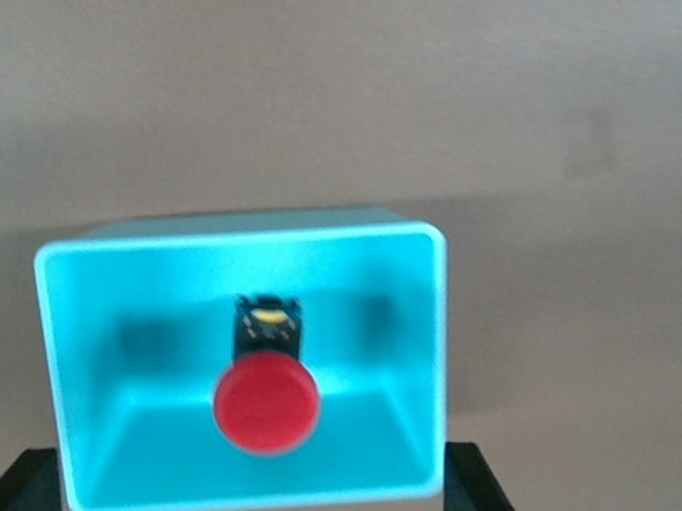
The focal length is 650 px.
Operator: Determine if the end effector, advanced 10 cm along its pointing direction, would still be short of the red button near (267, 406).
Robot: No.
